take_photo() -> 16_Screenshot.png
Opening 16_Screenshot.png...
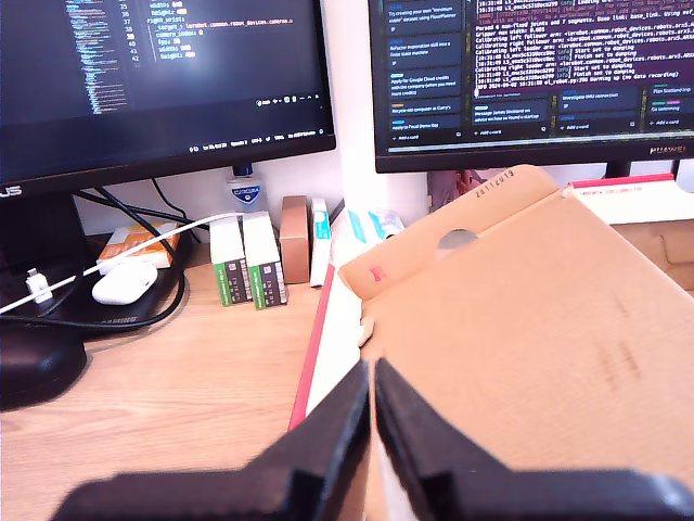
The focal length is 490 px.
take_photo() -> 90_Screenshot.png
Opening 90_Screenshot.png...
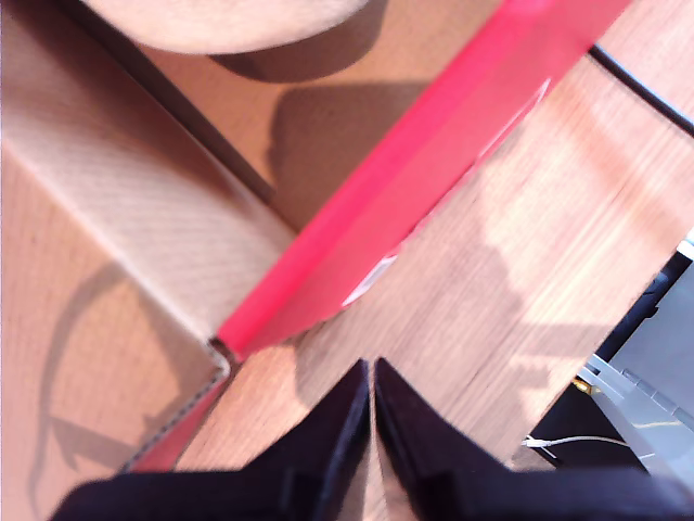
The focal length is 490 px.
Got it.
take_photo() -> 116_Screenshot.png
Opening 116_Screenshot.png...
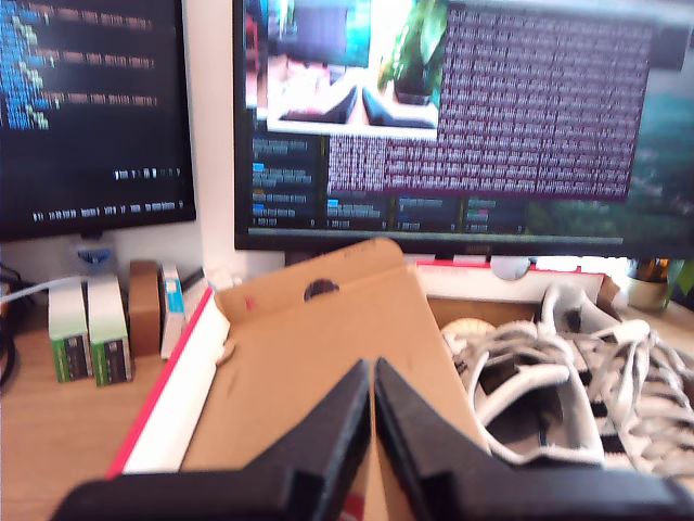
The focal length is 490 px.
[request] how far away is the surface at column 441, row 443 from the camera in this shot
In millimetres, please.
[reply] It's 87 millimeters away.
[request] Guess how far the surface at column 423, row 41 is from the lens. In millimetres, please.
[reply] About 504 millimeters.
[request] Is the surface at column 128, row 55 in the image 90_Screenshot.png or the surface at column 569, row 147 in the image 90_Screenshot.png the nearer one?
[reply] The surface at column 569, row 147 in the image 90_Screenshot.png is closer.
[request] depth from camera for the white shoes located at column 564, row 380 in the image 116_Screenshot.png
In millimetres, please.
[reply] Roughly 347 millimeters.
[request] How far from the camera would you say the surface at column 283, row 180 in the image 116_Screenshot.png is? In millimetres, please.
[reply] That's 521 millimeters.
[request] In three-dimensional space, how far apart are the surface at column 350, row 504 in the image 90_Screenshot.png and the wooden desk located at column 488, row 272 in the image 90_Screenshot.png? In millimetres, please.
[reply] roughly 117 millimeters
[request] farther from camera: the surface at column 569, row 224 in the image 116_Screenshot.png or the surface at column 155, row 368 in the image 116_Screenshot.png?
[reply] The surface at column 569, row 224 in the image 116_Screenshot.png lies farther out.
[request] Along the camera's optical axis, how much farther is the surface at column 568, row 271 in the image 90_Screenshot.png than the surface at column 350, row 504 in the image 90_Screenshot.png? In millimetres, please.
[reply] The gap is 90 millimeters.
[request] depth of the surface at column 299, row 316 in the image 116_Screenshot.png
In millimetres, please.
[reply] 493 millimeters from the camera.
